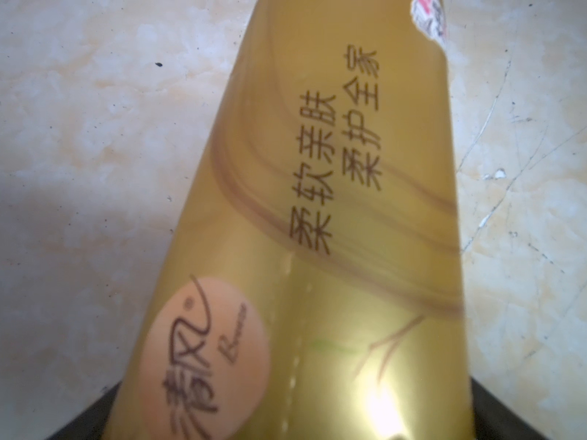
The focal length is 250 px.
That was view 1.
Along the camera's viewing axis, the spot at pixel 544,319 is 12 centimetres out.
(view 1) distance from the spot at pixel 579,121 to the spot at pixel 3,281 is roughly 36 centimetres
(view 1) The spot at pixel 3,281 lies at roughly 13 centimetres from the camera.
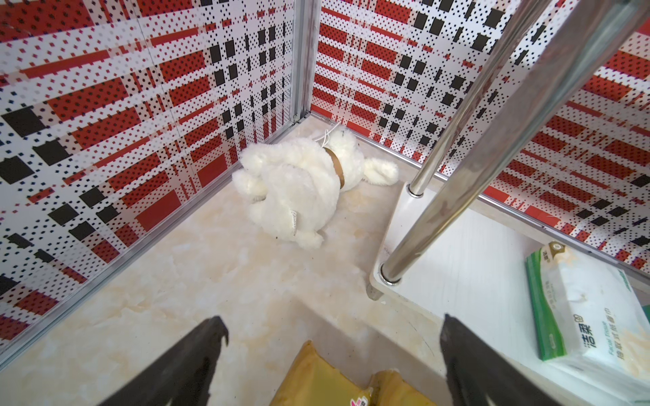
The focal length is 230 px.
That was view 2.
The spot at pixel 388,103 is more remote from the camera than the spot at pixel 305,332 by 25 centimetres.
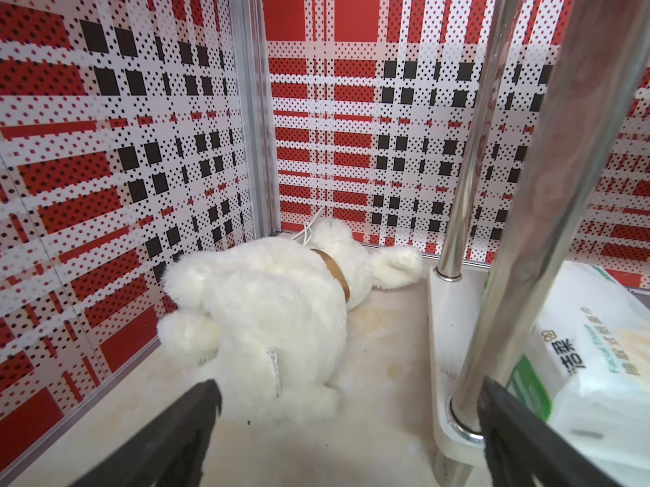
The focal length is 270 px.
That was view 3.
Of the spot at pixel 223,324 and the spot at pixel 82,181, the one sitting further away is the spot at pixel 82,181.
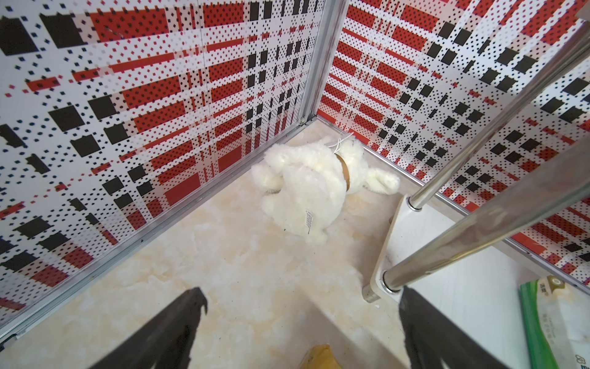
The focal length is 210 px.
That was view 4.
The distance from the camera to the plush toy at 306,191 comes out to 29 centimetres.
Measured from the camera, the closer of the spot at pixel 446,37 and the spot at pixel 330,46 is the spot at pixel 446,37.
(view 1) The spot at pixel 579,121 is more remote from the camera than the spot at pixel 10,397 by 4 centimetres.
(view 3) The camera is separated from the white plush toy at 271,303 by 20 centimetres.
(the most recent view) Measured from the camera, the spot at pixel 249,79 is 38 centimetres away.
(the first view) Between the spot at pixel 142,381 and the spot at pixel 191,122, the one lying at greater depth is the spot at pixel 191,122.
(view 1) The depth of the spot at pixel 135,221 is 14 centimetres.
